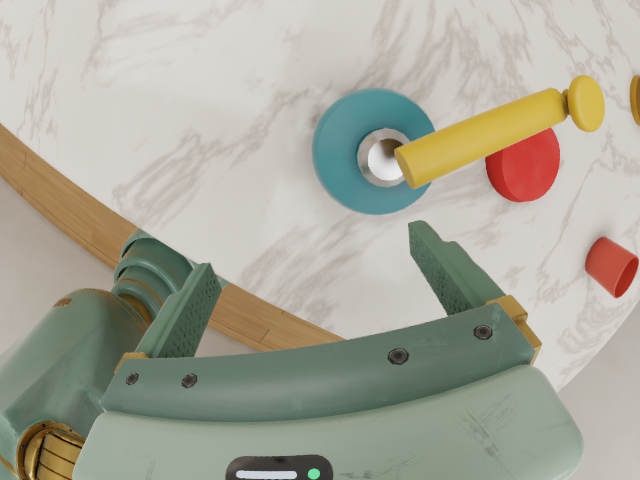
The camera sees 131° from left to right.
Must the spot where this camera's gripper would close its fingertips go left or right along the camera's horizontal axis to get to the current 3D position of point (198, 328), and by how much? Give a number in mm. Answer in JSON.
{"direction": "left", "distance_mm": 52}

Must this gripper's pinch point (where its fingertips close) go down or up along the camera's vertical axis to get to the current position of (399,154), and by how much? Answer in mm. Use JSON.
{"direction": "up", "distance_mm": 54}

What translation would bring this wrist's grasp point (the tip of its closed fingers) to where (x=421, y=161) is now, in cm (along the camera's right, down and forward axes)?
(5.6, -4.9, -2.3)

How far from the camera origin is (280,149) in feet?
0.776

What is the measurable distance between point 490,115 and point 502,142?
0.053ft

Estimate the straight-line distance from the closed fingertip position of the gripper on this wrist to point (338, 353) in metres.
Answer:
0.094

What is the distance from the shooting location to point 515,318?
6.7 centimetres

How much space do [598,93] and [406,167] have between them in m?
0.141

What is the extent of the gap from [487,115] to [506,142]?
18mm

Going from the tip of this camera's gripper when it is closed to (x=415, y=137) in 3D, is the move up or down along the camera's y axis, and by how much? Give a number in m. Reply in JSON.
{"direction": "up", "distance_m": 0.083}

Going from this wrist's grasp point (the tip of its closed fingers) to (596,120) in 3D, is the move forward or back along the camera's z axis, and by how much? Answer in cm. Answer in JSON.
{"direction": "back", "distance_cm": 5.3}

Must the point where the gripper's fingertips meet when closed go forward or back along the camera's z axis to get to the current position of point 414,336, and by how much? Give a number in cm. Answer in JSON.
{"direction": "back", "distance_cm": 9.3}

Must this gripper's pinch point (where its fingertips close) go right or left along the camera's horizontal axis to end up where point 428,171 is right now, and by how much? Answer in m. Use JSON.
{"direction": "right", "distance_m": 0.060}

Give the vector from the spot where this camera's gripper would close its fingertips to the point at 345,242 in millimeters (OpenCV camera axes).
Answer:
(31, -8, 124)

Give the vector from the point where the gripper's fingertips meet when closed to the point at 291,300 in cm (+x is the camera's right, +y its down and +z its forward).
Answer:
(-2.6, 5.7, 15.2)

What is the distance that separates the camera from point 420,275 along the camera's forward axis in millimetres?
295

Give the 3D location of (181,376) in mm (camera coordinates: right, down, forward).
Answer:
(-36, 35, 60)

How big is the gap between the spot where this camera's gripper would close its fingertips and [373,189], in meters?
0.080

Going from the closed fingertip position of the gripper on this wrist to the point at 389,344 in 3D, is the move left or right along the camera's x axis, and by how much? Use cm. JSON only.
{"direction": "right", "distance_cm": 2.2}

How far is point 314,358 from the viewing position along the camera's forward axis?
0.198 ft
